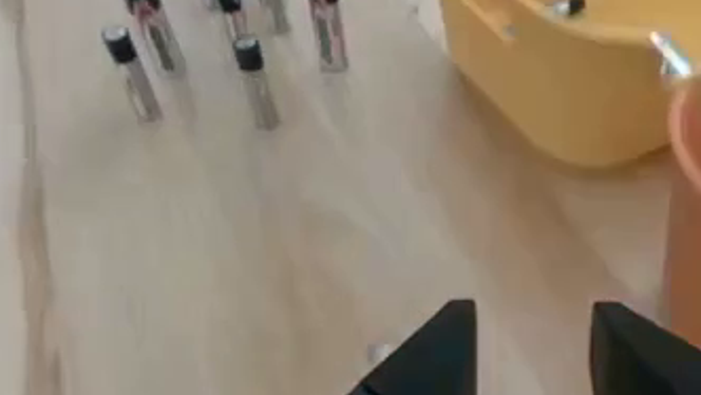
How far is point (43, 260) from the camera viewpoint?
0.277m

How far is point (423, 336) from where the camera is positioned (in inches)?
3.49

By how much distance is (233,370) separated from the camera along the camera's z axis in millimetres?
234

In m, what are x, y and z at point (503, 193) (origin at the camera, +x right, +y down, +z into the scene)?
(0.063, -0.002, 0.271)

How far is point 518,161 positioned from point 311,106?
0.325 feet

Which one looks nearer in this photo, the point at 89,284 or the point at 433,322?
the point at 433,322

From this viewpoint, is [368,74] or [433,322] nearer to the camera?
[433,322]

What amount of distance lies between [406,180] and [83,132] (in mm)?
147

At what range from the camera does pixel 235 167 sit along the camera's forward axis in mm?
299

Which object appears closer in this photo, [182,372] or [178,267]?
[182,372]

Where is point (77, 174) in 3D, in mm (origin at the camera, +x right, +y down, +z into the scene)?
(-111, -10, 308)

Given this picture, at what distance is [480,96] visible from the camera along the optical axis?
1.027 feet

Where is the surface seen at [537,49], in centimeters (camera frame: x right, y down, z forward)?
(6.6, -5.2, 23.3)

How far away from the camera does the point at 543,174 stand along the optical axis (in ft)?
0.903

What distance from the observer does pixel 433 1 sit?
37.0cm

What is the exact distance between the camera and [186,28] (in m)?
0.374

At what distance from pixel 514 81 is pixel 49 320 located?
0.621 ft

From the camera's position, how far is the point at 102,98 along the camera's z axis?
341mm

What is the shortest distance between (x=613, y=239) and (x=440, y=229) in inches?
2.63

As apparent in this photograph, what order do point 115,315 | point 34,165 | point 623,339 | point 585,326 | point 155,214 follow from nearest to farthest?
1. point 623,339
2. point 585,326
3. point 115,315
4. point 155,214
5. point 34,165

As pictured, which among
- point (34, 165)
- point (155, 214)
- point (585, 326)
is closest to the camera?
point (585, 326)

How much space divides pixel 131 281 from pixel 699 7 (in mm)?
301

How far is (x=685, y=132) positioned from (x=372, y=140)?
14.6 cm
